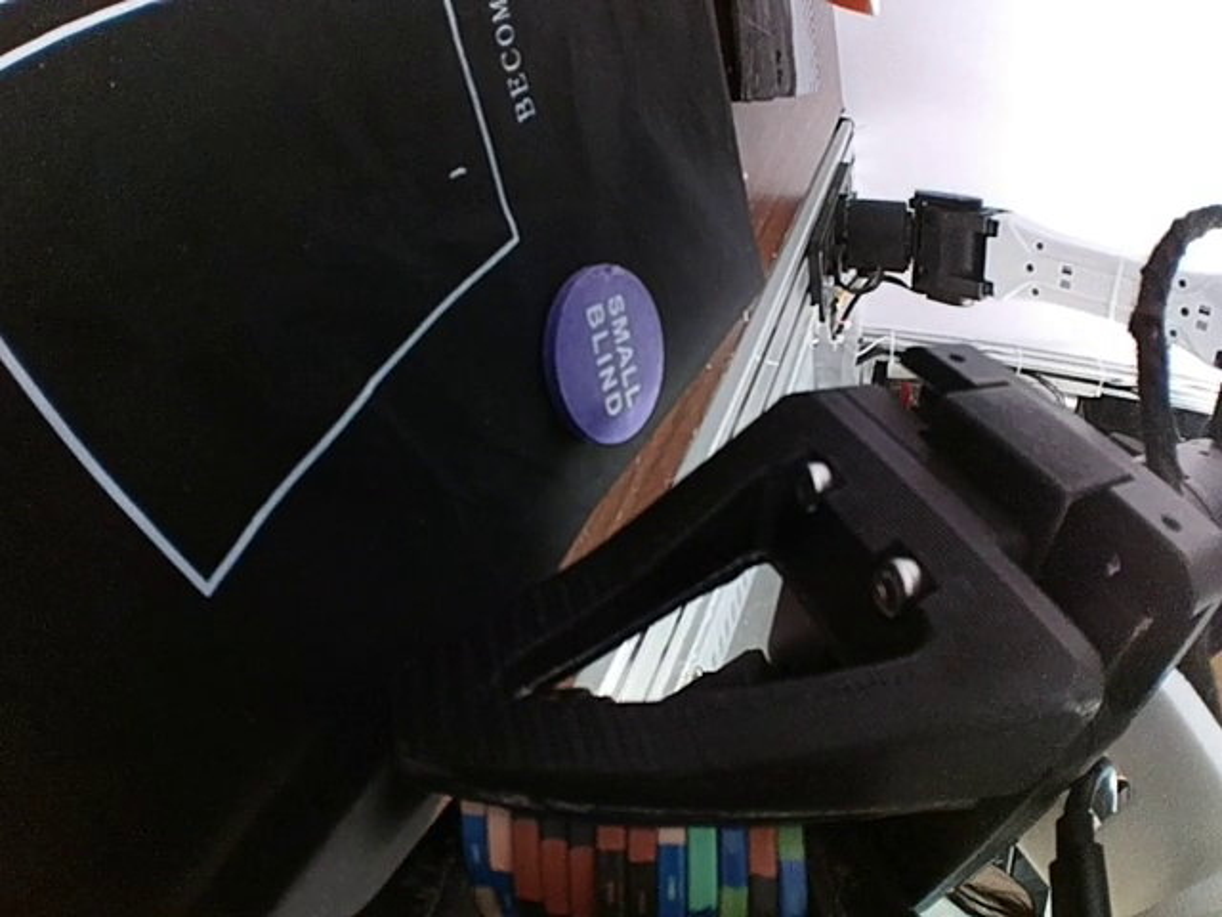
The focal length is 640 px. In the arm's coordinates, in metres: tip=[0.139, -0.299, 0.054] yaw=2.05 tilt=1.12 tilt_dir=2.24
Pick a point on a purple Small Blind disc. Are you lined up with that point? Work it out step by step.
Purple Small Blind disc: at (604, 354)
Spot straight below the gripper: (397, 710)
Error right in the picture: about 0.077 m
Error up in the picture: about 0.063 m
Picture right, in the arm's axes = (cos(yaw), sin(yaw)) = (cos(2.05), sin(2.05)) = (-0.461, 0.887)
Picture up, in the arm's axes = (-sin(yaw), cos(yaw)) = (-0.887, -0.461)
Move = error right * picture right + error up * picture up = 0.077 * (-0.461, 0.887) + 0.063 * (-0.887, -0.461) = (-0.091, 0.039) m
Target = tip + move = (0.139, -0.299) + (-0.091, 0.039) = (0.048, -0.260) m
Length of the move = sqrt((-0.091)^2 + 0.039^2) = 0.099 m
Lined up (within 0.02 m)? 0.099 >= 0.02, so no
